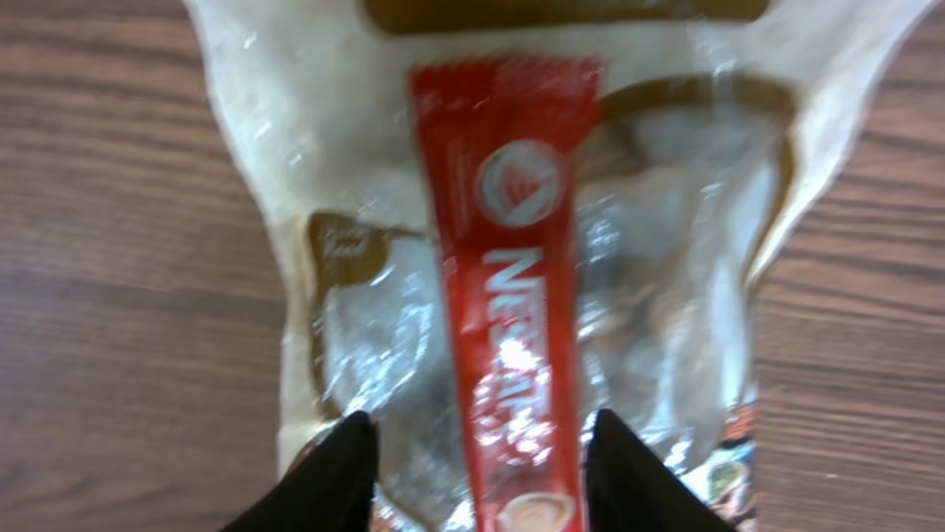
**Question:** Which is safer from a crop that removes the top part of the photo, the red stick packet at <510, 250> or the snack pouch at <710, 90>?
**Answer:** the red stick packet

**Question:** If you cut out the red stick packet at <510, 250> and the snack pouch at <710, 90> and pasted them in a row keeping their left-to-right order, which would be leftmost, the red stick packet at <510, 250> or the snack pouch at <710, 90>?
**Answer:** the red stick packet

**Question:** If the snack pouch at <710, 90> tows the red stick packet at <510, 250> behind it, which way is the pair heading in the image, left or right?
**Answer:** right

